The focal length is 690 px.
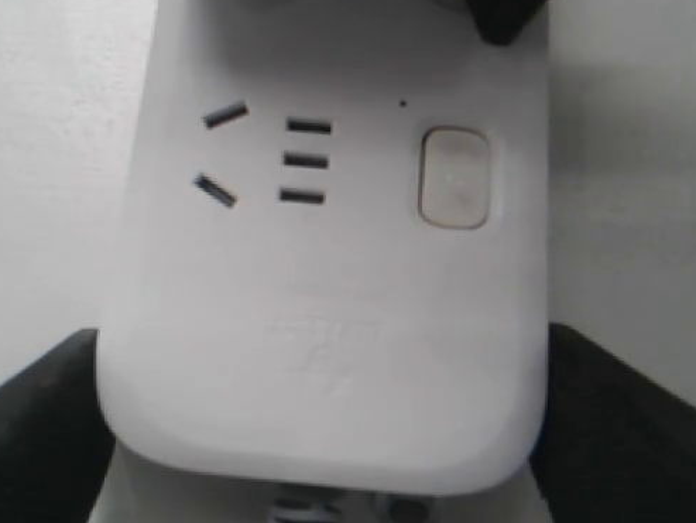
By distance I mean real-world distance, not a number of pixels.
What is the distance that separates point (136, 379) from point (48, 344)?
4.5 cm

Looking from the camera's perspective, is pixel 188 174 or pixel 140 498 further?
pixel 140 498

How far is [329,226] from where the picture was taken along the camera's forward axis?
11.0cm

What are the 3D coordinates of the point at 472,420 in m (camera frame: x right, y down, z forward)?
(0.019, 0.024, 0.108)

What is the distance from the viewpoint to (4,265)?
141 mm

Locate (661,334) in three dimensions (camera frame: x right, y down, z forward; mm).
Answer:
(63, 14, 146)

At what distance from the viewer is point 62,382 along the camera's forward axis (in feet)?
0.33

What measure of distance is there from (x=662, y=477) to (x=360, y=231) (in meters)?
0.05

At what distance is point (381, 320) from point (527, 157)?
37mm

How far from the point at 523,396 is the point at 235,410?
0.143ft

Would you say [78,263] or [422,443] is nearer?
[422,443]

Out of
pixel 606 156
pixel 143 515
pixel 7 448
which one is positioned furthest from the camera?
pixel 606 156

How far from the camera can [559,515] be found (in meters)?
0.11

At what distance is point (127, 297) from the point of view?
105mm

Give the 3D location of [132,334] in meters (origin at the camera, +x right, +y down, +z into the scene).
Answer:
(-0.032, 0.011, 0.104)

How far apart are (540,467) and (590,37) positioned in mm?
98

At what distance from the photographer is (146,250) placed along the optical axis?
0.349ft

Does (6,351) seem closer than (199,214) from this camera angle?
No

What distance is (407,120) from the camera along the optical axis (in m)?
0.12

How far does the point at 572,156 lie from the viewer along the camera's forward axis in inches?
6.04

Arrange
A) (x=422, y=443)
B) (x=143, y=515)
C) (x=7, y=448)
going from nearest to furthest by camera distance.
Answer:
(x=7, y=448)
(x=422, y=443)
(x=143, y=515)

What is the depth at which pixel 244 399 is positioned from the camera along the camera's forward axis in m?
0.10
